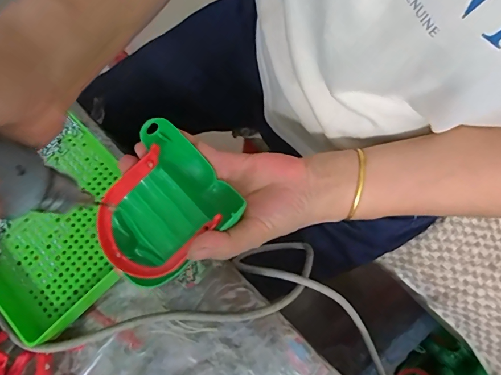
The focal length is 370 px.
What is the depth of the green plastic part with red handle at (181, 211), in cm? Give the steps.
Opposite edges: (103, 252), (205, 158)
Actual size ≈ 10.1 cm
Size in the image = √((205 − 103)² + (252 − 158)²) = 139 px
Depth = focal length × actual size / size in the image = 370 × 10.1 / 139 = 26.9 cm
